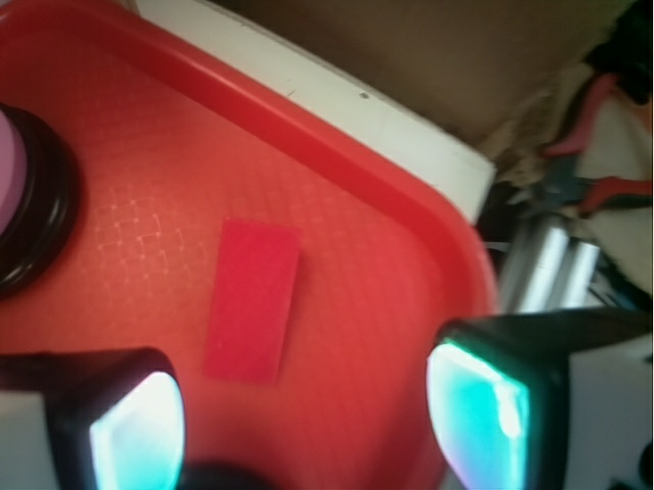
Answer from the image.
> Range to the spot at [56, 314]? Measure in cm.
12.7 centimeters
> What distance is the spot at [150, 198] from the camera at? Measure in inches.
5.5 inches
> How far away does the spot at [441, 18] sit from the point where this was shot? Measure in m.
0.134 meters
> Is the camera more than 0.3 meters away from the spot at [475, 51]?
no
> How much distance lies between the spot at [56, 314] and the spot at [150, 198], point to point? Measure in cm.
6.0 centimeters
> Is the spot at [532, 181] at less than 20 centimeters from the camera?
yes
